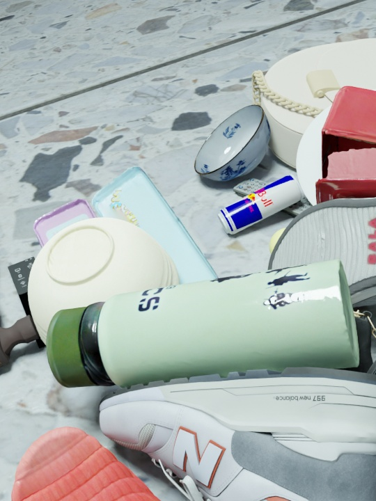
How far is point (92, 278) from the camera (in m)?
0.57
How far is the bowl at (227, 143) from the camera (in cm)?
82.2
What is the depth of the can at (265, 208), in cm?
72.7
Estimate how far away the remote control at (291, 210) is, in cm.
75.6
